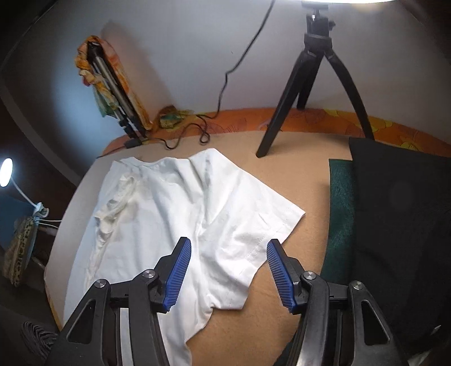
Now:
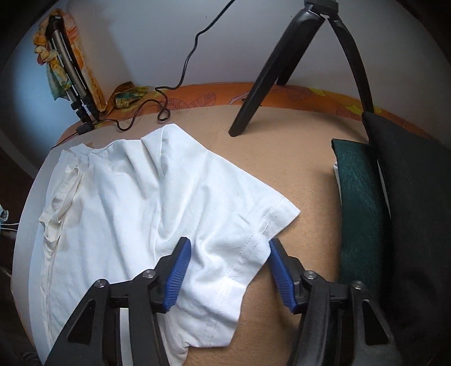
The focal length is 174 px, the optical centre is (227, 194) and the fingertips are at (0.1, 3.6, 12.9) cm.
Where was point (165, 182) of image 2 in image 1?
[208, 191]
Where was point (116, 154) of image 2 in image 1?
[168, 169]
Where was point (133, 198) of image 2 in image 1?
[183, 202]
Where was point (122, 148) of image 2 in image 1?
[173, 164]
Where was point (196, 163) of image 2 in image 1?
[230, 177]
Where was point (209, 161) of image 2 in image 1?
[240, 176]
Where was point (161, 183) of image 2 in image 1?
[205, 192]
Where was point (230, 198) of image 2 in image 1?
[254, 202]
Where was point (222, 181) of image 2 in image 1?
[249, 191]
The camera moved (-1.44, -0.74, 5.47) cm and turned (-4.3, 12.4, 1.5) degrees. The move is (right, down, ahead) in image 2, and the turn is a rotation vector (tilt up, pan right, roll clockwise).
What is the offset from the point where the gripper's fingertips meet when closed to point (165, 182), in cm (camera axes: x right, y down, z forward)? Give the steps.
Same point in image 1: (208, 191)
Lens distortion: small
Corrected for the turn = (208, 191) rotated by (4.3, -12.4, -1.5) degrees = (168, 178)
Shift in y = 178 − 182 = -4 px, too small to triangulate
Depth ≈ 13.5 cm
Right of the camera ≈ -5.0 cm
Down from the camera ≈ -1.1 cm
From the fingertips = (right, down, depth) − fingertips = (-5.0, -1.1, 13.5) − (0.1, 3.6, 12.9) = (-5.1, -4.7, 0.6) cm
If I closed now, would that point be between the fingertips? no
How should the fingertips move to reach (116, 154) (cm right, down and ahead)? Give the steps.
Same point in image 1: (168, 169)
Lens distortion: too large to triangulate
Depth ≈ 16.6 cm
Right of the camera ≈ -12.7 cm
Down from the camera ≈ -4.6 cm
From the fingertips = (right, down, depth) − fingertips = (-12.7, -4.6, 16.6) − (0.1, 3.6, 12.9) = (-12.8, -8.2, 3.7) cm
If I closed now, would that point be between the fingertips? no
